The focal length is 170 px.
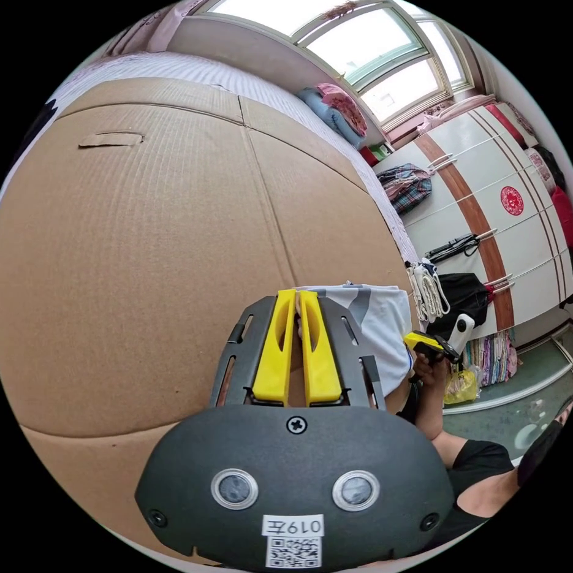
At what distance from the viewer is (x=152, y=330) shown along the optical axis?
0.582 feet

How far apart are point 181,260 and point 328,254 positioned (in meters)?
0.354

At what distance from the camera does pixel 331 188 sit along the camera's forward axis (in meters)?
0.639

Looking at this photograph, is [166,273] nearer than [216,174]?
Yes

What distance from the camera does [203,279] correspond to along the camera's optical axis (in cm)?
24.3

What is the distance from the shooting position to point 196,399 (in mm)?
180

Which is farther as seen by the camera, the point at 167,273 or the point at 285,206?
the point at 285,206

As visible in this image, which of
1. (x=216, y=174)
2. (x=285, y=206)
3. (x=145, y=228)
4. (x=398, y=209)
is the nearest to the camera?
(x=145, y=228)

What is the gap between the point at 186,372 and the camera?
187 mm

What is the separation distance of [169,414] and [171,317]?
0.131 metres

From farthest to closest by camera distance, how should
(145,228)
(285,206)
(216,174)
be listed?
(285,206) → (216,174) → (145,228)

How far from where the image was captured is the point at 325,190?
1.958ft

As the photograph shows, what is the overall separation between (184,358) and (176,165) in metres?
0.360

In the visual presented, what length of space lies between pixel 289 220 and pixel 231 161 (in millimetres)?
216

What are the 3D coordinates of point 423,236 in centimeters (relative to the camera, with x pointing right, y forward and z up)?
(227.9, 224.6, 85.4)

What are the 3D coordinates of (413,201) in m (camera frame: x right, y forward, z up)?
(2.050, 2.125, 1.408)

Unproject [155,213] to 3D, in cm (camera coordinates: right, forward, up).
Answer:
(-21.3, 21.8, 12.0)

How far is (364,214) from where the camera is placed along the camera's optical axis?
0.781 metres

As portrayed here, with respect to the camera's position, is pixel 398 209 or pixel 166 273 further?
pixel 398 209

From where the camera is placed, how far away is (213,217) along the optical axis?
0.932 feet

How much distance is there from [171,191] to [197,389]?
325mm

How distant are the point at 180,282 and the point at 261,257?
0.153m

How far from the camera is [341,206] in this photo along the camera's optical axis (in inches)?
24.90
